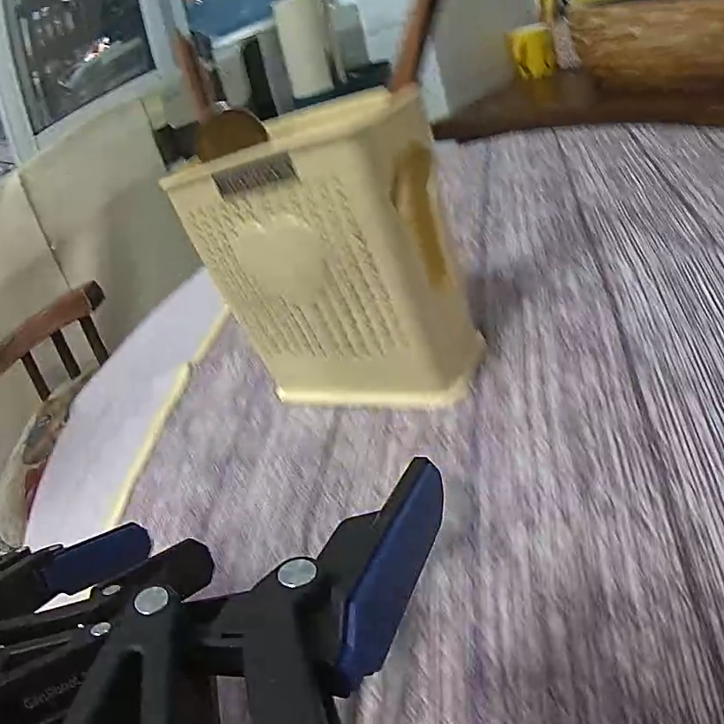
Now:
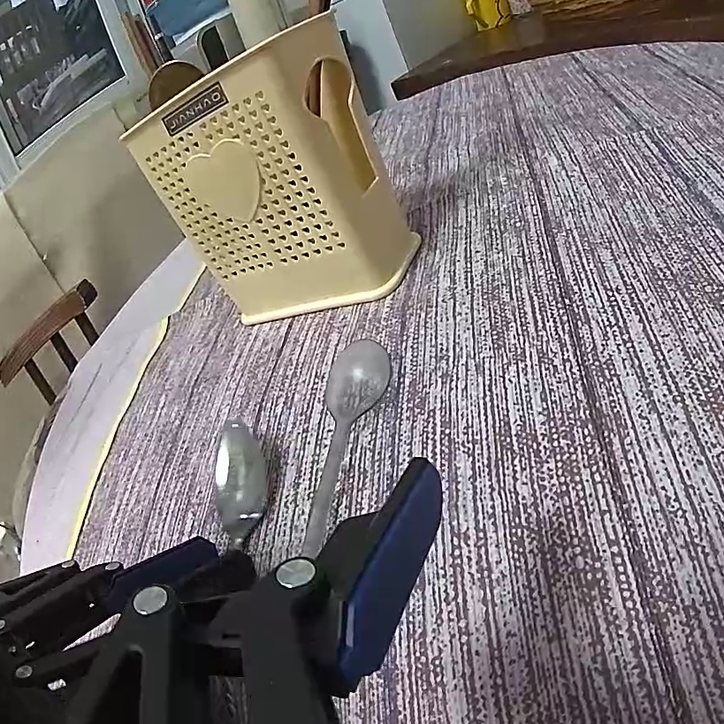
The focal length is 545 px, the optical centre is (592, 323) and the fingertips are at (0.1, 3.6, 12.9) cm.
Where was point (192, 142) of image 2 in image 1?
[247, 211]
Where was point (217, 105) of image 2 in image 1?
[283, 179]
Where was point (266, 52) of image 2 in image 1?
[353, 138]
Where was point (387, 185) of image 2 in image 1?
[458, 283]
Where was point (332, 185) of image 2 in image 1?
[405, 283]
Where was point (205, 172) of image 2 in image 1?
[259, 246]
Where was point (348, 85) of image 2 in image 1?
[429, 173]
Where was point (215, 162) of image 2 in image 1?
[272, 237]
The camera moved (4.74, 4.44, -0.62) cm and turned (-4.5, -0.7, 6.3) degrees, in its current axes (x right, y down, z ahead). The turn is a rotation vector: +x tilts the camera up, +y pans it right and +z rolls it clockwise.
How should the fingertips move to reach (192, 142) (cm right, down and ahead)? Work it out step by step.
Same point in image 1: (247, 211)
Lens distortion: too large to triangulate
Estimated depth ≈ 21.9 cm
Right of the camera ≈ -21.2 cm
Down from the camera ≈ -9.6 cm
From the fingertips = (right, down, depth) - fingertips = (-21.2, -9.6, 21.9) - (0.1, 3.6, 12.9) = (-21.3, -13.2, 9.0) cm
Between the fingers? no
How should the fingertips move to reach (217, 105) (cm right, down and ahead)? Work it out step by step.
Same point in image 1: (283, 179)
Lens distortion: too large to triangulate
Estimated depth ≈ 20.6 cm
Right of the camera ≈ -18.6 cm
Down from the camera ≈ -10.8 cm
From the fingertips = (right, down, depth) - fingertips = (-18.6, -10.8, 20.6) - (0.1, 3.6, 12.9) = (-18.7, -14.4, 7.7) cm
Between the fingers? no
